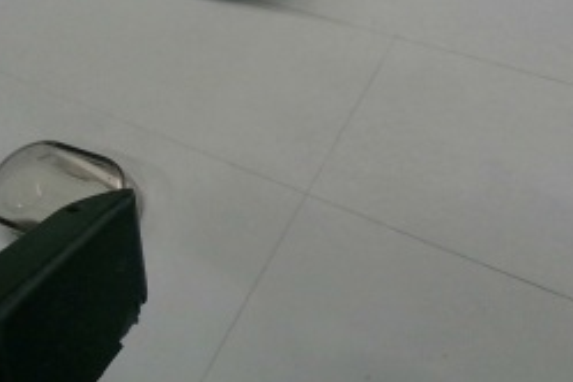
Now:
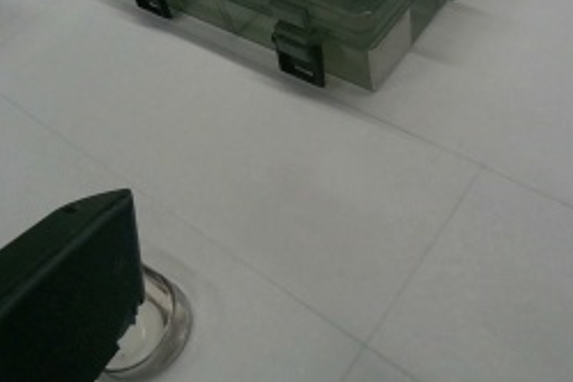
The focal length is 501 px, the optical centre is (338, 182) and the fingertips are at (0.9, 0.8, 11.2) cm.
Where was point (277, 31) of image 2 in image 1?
out of view
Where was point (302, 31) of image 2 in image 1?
out of view
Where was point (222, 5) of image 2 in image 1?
out of view
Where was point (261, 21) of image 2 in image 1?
out of view
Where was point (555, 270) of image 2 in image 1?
[467, 109]
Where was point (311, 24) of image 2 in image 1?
out of view
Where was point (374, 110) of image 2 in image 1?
[293, 4]
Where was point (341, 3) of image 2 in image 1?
out of view
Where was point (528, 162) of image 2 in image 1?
[435, 28]
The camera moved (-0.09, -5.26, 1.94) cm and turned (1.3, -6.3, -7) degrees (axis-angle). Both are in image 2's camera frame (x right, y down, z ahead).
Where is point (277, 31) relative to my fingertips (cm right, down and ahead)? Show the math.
Match in image 1: out of view, so can't triangulate
Depth ≈ 23.8 cm
Right of the camera = (x − centre x) × depth / focal length = (277 − 338) × 23.8 / 501 = -2.9 cm
Down from the camera = (y − centre y) × depth / focal length = (31 − 182) × 23.8 / 501 = -7.2 cm
Offset = (right, down, depth) − fingertips = (-2.9, -7.2, 23.8) − (0.9, 0.8, 11.2) = (-3.8, -8.0, 12.6) cm
Between the fingers? no
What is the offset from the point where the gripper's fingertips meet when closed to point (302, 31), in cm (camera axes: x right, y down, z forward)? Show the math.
Match in image 1: out of view, so can't triangulate
Depth ≈ 23.2 cm
Right of the camera = (x − centre x) × depth / focal length = (302 − 338) × 23.2 / 501 = -1.7 cm
Down from the camera = (y − centre y) × depth / focal length = (31 − 182) × 23.2 / 501 = -7.0 cm
Offset = (right, down, depth) − fingertips = (-1.7, -7.0, 23.2) − (0.9, 0.8, 11.2) = (-2.6, -7.8, 12.0) cm
Between the fingers? no
